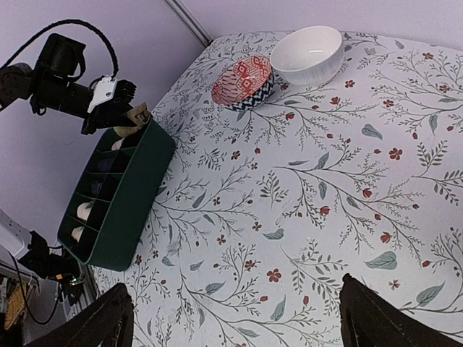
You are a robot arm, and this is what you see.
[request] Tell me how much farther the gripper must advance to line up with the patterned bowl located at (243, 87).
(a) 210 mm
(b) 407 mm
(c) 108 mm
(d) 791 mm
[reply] (b)
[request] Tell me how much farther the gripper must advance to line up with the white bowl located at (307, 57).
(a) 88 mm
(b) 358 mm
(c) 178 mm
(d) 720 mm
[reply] (b)
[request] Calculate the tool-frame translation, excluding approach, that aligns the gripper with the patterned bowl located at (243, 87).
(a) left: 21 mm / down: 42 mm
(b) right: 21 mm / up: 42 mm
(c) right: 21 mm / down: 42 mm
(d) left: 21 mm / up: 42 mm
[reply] (b)
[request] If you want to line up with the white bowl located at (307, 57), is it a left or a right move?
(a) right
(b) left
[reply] (a)
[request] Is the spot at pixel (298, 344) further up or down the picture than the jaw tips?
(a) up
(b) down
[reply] (b)
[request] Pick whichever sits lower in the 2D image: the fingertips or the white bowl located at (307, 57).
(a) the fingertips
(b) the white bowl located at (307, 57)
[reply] (a)
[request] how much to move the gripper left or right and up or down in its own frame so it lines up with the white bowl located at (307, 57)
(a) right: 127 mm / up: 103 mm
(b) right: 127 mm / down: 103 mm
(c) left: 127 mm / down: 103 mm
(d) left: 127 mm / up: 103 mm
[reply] (a)
